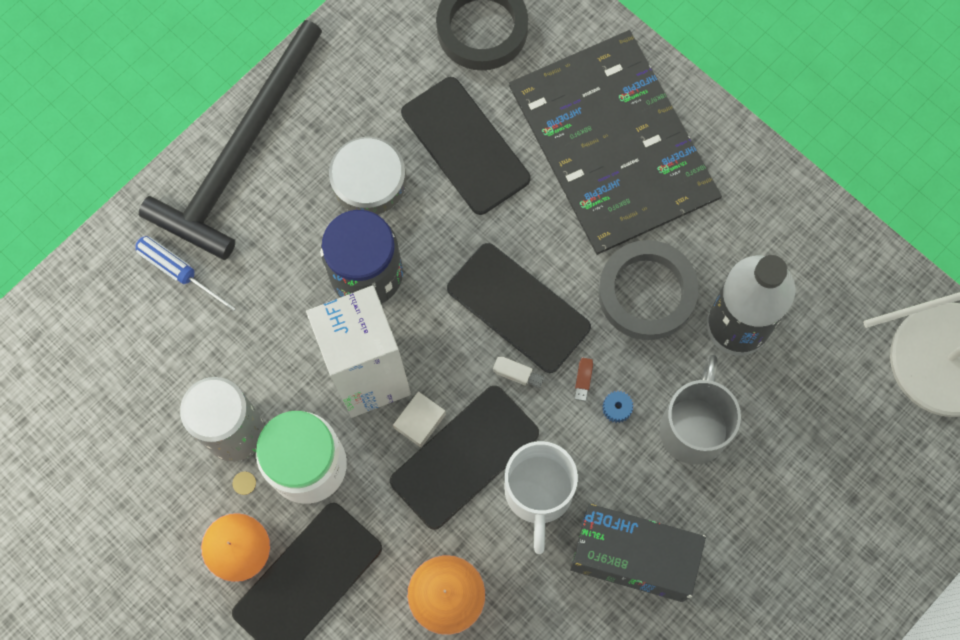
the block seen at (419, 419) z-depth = 1.48 meters.
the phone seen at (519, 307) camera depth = 1.53 meters.
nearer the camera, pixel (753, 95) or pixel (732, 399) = Pixel (732, 399).
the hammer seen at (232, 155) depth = 1.57 meters.
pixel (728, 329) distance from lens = 1.45 meters.
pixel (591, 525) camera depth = 1.39 meters.
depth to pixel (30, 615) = 1.45 meters.
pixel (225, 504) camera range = 1.48 meters.
